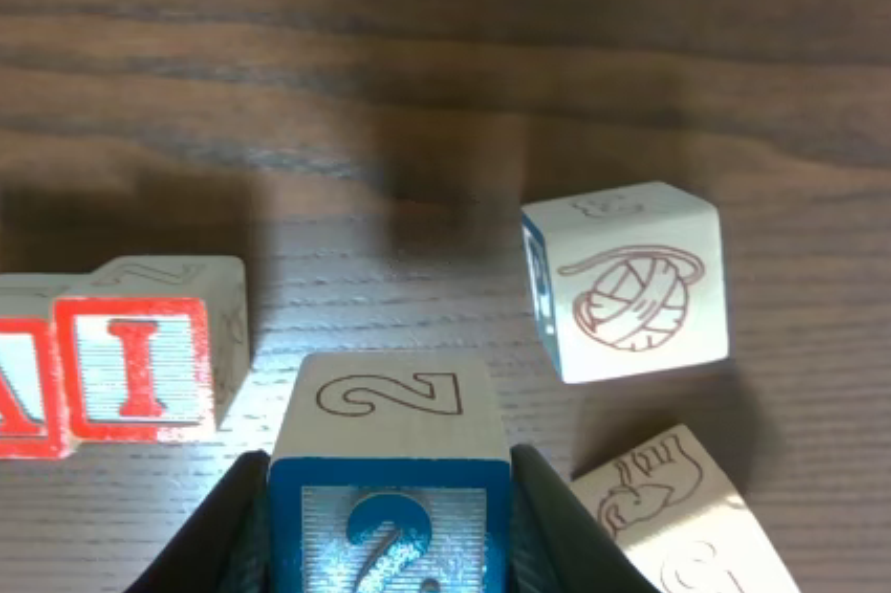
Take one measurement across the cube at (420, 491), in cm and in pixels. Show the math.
Actual size ≈ 2.8 cm
Opposite edges: (269, 490), (508, 493)
Size in the image = sqrt((508 - 269)^2 + (493 - 490)^2) = 239 px
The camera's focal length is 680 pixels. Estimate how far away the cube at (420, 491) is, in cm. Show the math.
Depth = focal length * actual size / size in the image = 680 * 2.8 / 239 = 8.0 cm
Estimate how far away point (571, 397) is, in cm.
15.8
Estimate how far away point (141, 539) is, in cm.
17.3
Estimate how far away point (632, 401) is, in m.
0.158
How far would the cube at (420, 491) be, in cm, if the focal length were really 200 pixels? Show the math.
Depth = focal length * actual size / size in the image = 200 * 2.8 / 239 = 2.3 cm
